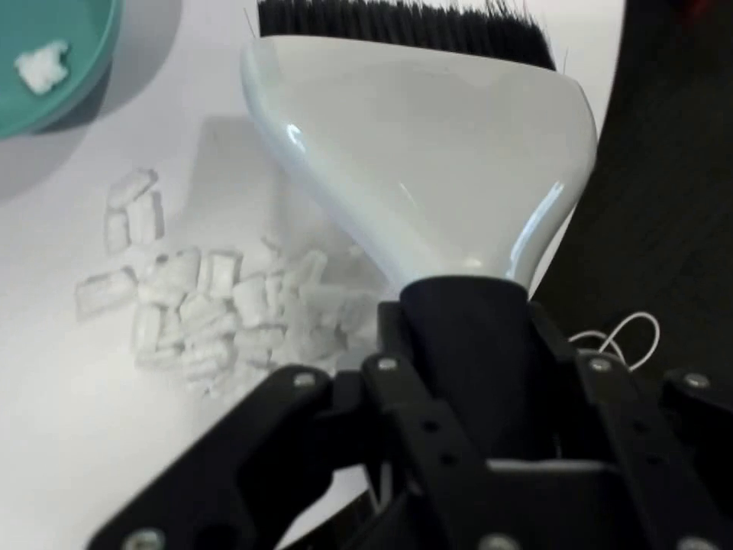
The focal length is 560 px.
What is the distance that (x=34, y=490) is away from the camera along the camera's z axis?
0.35 meters

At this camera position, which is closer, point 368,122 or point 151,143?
point 368,122

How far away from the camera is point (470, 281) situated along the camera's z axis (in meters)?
0.15

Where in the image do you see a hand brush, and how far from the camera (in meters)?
(421, 145), 0.166 meters

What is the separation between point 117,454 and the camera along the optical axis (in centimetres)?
36.2

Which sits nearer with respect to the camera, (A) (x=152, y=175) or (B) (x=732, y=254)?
(A) (x=152, y=175)

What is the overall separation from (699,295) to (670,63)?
0.54 m

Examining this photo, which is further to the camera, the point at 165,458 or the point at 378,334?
the point at 165,458

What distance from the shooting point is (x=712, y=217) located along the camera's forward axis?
4.333 feet

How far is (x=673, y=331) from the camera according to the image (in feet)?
4.32

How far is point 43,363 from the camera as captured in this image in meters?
0.35

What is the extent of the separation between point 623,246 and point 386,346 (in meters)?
1.29

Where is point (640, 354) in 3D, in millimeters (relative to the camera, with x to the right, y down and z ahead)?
(632, 185, 1305)

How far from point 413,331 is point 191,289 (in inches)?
10.15

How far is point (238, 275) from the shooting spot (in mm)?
377

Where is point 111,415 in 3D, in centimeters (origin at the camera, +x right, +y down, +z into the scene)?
(-16.6, 9.1, 36.0)

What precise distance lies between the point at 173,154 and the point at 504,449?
1.019 ft

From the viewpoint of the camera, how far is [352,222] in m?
0.16
